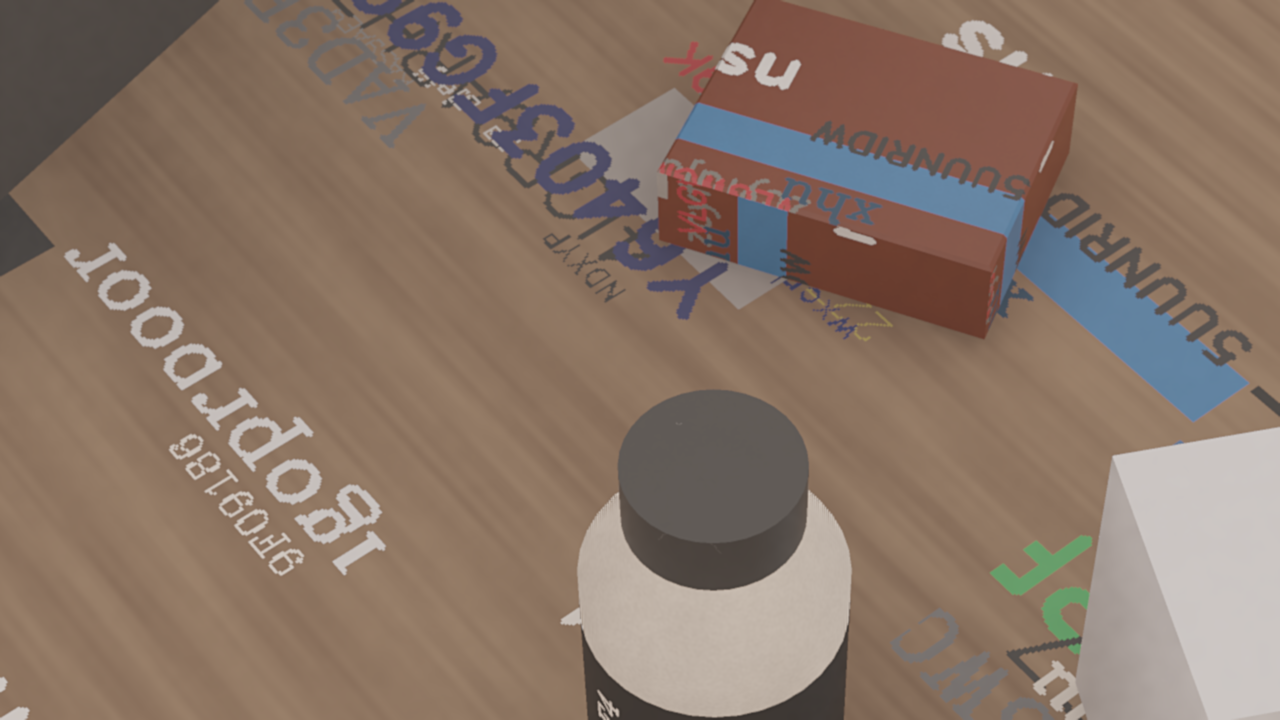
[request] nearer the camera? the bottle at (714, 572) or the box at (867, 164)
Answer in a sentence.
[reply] That would be the bottle.
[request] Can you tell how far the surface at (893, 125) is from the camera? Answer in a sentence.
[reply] I'd estimate 608 millimeters.
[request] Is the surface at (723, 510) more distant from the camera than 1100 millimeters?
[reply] nope
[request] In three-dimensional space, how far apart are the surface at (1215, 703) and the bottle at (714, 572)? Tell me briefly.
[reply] Just about 81 millimeters.
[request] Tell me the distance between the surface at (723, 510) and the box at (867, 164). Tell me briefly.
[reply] Just about 157 millimeters.
